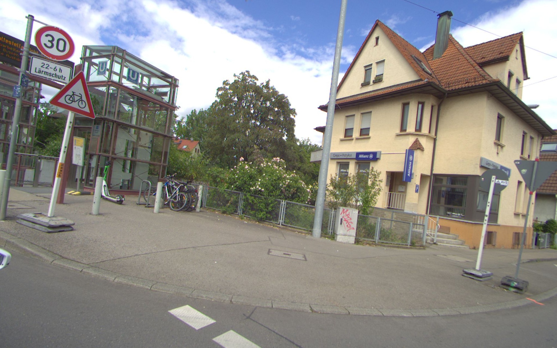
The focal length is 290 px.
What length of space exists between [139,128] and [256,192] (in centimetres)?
500

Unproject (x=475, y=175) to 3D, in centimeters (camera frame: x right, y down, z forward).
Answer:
(940, -31, 1372)

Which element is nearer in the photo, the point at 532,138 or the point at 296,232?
the point at 296,232

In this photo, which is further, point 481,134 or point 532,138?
point 532,138

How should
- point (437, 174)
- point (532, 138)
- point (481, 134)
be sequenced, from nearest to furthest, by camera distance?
point (481, 134)
point (437, 174)
point (532, 138)

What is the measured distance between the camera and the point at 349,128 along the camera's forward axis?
61.4ft

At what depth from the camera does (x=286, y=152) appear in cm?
4045

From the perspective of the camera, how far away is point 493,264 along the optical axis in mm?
10179

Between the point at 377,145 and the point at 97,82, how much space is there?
13848mm

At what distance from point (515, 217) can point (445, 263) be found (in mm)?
12347

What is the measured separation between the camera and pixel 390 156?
52.2ft

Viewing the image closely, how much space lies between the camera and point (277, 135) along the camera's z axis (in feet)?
118

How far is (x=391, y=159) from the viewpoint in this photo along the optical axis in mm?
15834

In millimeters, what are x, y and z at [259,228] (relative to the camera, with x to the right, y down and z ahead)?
(-635, 1419, 9107)

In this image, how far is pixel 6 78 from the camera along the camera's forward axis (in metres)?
15.4

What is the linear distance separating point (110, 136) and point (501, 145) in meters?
18.2

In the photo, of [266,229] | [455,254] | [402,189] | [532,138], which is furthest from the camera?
[532,138]

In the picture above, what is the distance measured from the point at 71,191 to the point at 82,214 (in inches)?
165

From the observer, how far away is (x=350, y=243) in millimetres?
9224

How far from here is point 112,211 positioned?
735 centimetres

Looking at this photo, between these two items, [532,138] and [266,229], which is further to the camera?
[532,138]

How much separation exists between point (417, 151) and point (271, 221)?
362 inches

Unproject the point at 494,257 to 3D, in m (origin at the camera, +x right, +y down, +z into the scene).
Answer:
(9.16, 3.11, 12.20)
